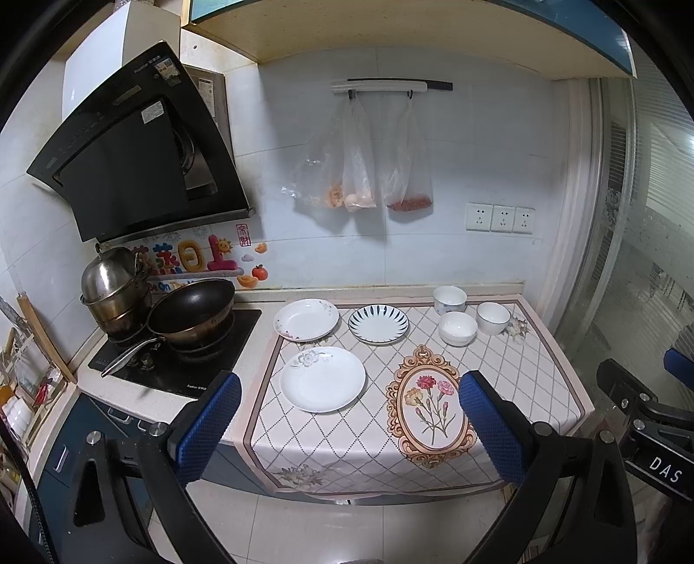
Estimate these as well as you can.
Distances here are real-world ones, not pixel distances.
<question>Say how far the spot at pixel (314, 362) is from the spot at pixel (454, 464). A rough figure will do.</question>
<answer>About 0.44 m.</answer>
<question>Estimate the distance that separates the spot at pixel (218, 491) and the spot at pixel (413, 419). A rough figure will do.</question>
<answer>1.16 m</answer>
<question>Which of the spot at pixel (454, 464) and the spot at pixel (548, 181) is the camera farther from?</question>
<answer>The more distant is the spot at pixel (548, 181).</answer>
